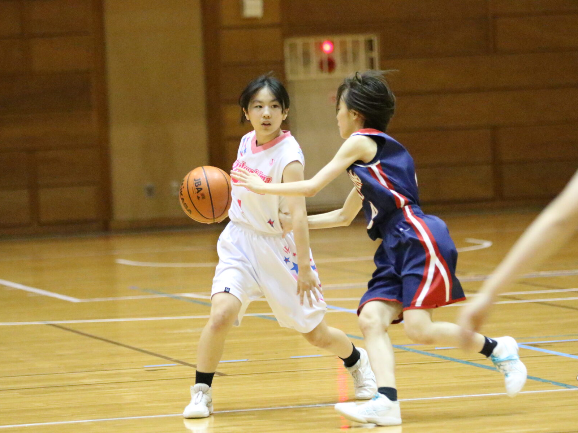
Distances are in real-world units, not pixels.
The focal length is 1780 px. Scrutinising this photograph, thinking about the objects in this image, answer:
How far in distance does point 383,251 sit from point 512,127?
17911 mm

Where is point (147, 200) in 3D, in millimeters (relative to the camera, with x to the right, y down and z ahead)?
(-1834, -204, 23082)

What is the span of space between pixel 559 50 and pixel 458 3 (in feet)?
5.17

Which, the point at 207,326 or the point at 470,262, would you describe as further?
the point at 470,262

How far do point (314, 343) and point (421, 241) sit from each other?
94 centimetres

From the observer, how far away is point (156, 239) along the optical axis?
68.2ft

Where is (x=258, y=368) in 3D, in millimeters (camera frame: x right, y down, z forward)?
(-136, 676, 7883)

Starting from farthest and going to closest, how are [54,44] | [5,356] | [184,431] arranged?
[54,44]
[5,356]
[184,431]

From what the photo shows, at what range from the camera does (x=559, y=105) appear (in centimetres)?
2399

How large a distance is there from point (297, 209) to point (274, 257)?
0.32 meters

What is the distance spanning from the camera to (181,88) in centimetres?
2292

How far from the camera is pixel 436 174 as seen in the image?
2376 centimetres

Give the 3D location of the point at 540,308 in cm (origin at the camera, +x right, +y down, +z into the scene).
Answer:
(146, 53, 1028)

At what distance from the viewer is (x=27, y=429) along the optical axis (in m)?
6.04

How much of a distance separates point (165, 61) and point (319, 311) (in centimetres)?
1644

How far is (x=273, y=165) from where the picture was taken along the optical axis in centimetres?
661

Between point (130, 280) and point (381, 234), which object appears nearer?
point (381, 234)

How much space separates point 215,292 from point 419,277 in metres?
0.93

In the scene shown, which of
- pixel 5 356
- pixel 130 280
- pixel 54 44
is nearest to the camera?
pixel 5 356

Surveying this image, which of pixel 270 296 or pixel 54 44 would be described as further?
pixel 54 44

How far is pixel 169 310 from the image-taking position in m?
11.2

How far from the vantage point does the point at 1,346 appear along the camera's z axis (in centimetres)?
927

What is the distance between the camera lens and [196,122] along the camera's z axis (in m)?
23.0
